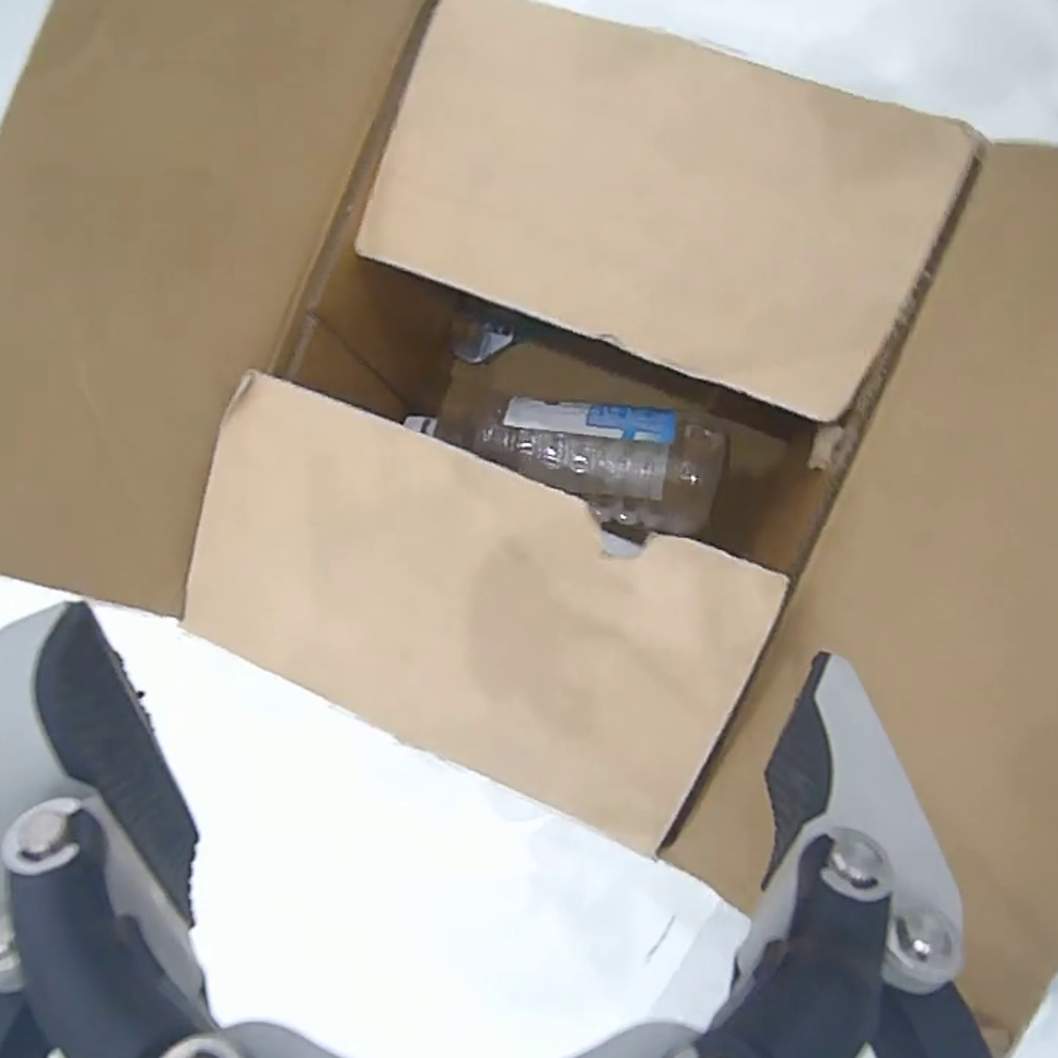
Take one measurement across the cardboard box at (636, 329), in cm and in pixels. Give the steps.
Physical span ≈ 30.3 cm
Edge pixels: (464, 763), (743, 61)
Apparent span = sqrt((743 - 464)^2 + (763 - 61)^2) = 755 px
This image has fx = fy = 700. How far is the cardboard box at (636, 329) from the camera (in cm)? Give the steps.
Depth = focal length * physical span / apparent span = 700 * 30.3 / 755 = 28.1 cm
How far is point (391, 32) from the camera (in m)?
0.287
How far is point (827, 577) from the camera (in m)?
0.252
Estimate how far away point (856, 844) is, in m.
0.087
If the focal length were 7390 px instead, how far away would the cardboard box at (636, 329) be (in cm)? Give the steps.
Depth = focal length * physical span / apparent span = 7390 * 30.3 / 755 = 296.6 cm
